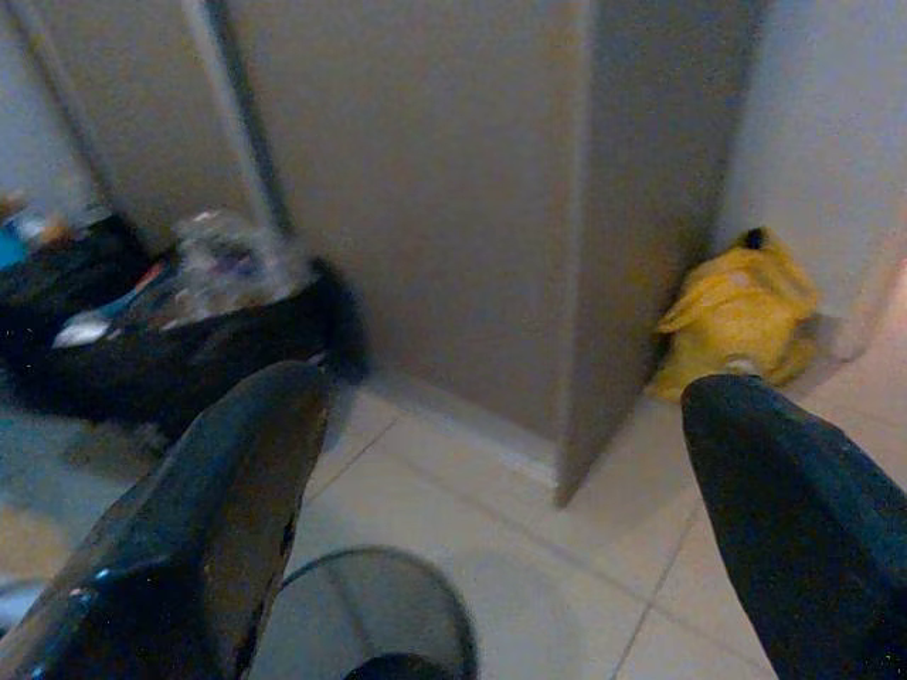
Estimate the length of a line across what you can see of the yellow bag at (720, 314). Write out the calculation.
Actual size ~ 29.1 cm
Opposite edges: (659, 324), (817, 299)
Size in pixels = sqrt((817 - 659)**2 + (324 - 299)**2) = 160 px
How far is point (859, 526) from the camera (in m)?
0.062
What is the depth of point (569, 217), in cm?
60.8
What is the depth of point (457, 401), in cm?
103.8
